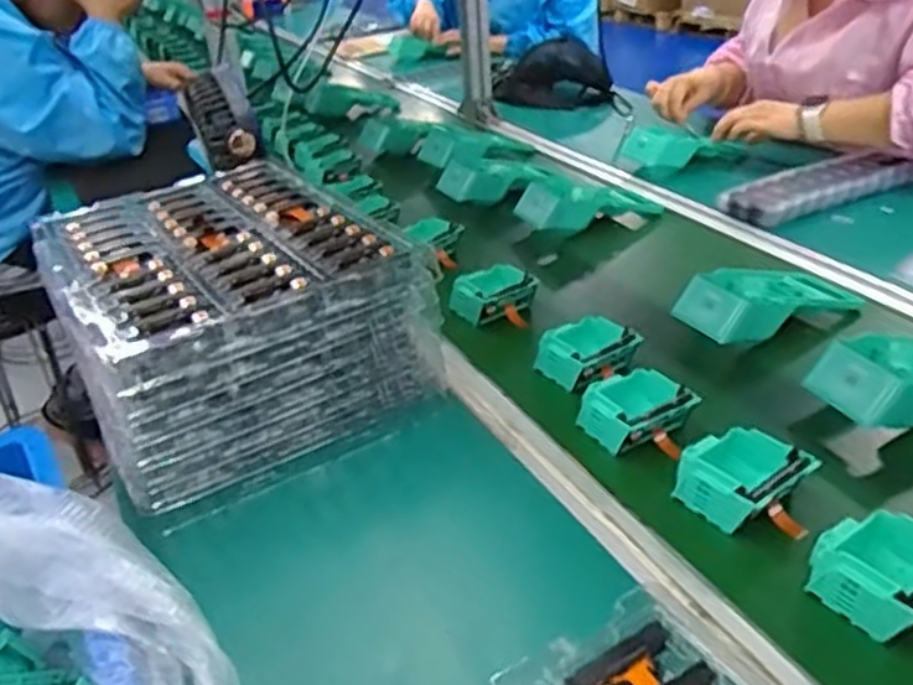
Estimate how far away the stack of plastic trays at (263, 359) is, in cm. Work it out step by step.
Edges: (79, 376), (419, 246)
Actual size ≈ 35.3 cm
Apparent size = √((419 - 79)² + (376 - 246)²) = 364 px
Focal length ≈ 830 px
Distance = focal length × actual size / apparent size = 830 × 35.3 / 364 = 80.5 cm
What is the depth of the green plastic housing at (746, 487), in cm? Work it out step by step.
Edges: (671, 494), (820, 461)
Actual size ≈ 11.2 cm
Apparent size = √((820 - 671)² + (494 - 461)²) = 153 px
Distance = focal length × actual size / apparent size = 830 × 11.2 / 153 = 60.8 cm
